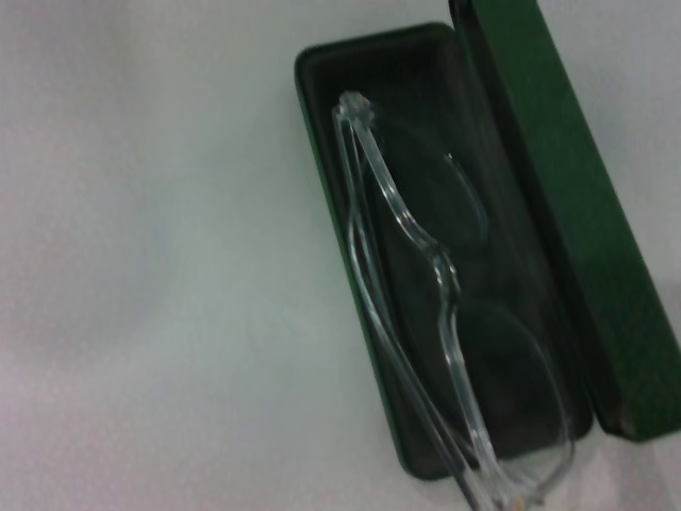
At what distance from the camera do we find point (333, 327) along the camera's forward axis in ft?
0.772

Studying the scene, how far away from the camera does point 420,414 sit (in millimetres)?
207

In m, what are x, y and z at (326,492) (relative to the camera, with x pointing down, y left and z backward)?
(0.080, 0.007, -0.221)

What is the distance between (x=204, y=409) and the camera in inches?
8.88

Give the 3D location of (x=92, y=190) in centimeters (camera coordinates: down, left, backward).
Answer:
(-2.5, 9.6, -24.3)

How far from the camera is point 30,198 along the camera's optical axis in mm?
241

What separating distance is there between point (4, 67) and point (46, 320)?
0.104 metres

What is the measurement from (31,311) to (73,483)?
6.1cm

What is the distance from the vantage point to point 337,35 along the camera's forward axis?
0.871 feet

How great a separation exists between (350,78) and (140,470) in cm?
15.9

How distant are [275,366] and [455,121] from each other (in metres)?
0.113

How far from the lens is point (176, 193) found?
0.245m

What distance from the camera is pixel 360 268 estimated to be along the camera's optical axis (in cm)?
22.0

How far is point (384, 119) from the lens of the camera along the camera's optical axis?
0.242 metres

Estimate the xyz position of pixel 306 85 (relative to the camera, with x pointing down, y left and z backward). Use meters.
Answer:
(-0.065, 0.015, -0.243)

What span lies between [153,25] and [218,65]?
0.032 m

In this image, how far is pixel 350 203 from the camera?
0.228m

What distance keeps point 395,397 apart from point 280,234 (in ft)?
0.248
